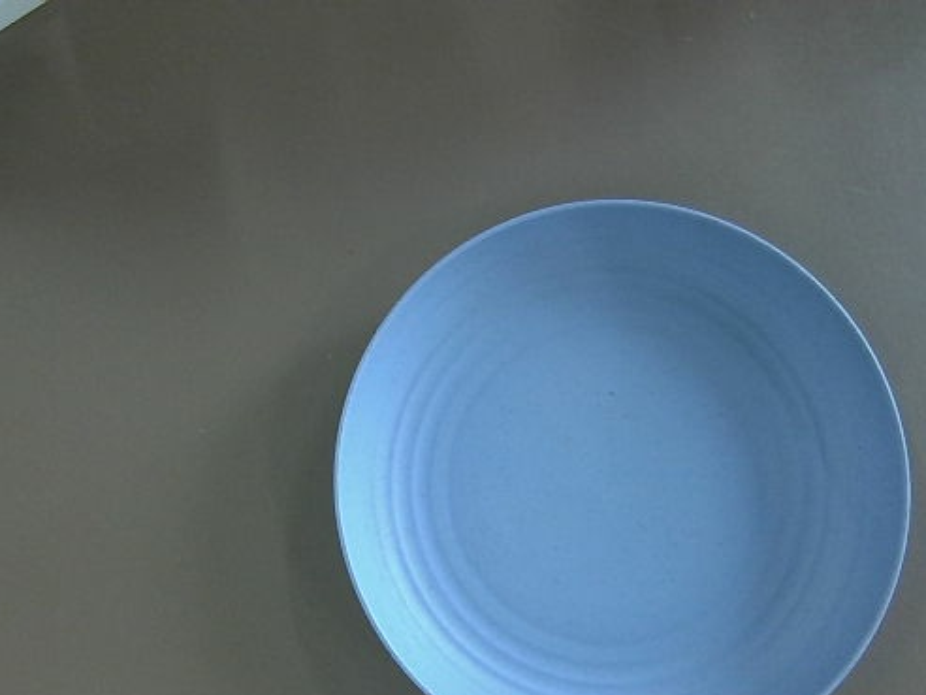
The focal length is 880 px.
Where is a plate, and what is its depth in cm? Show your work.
Location: (623, 484)
Edges: (335, 487), (908, 487)
Apparent span = 908 - 335 = 573 px
Real span ≈ 23.0 cm
Distance = focal length * real span / apparent span = 880 * 23.0 / 573 = 35.3 cm
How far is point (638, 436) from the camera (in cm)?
37.0
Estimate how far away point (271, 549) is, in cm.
36.7
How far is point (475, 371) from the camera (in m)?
0.372
